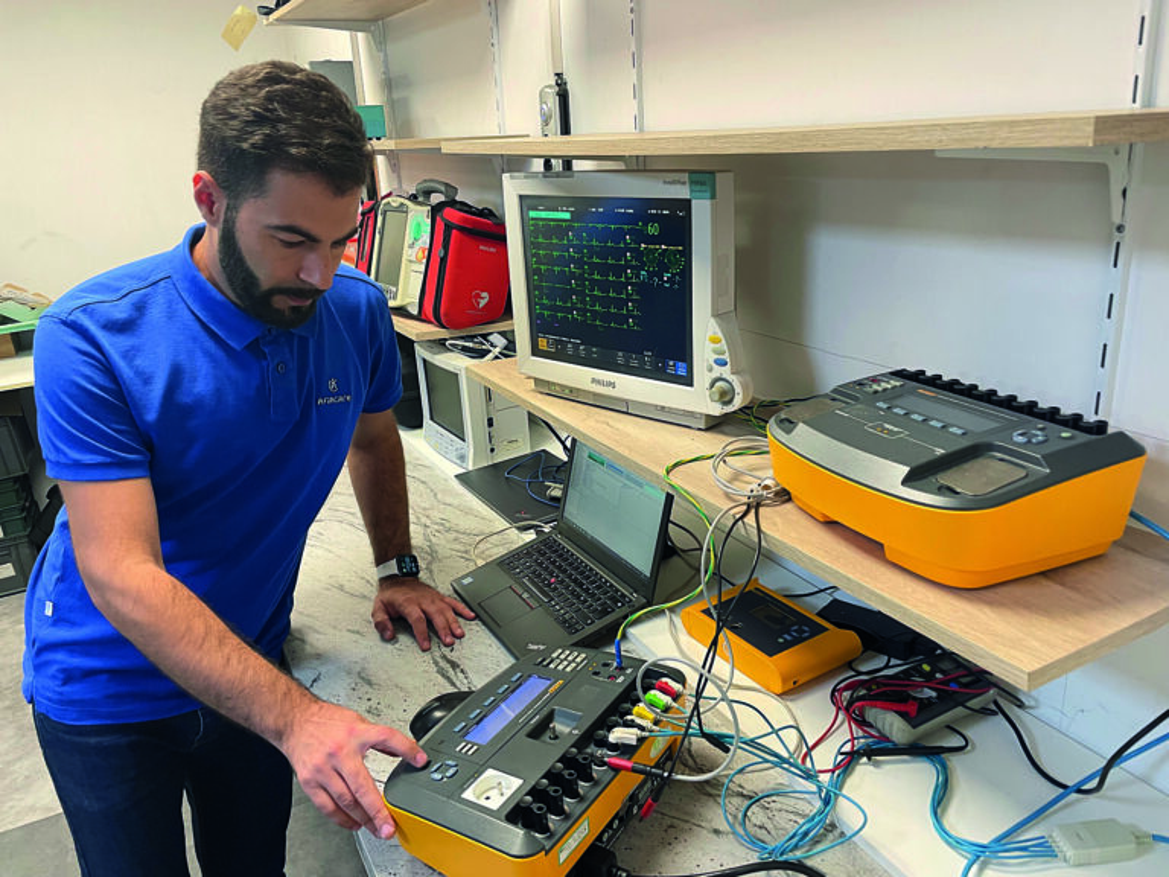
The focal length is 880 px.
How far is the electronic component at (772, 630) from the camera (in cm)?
124.3
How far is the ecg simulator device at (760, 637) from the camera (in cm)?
124.3
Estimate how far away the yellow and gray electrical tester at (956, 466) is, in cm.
92.4
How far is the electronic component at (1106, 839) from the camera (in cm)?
86.6
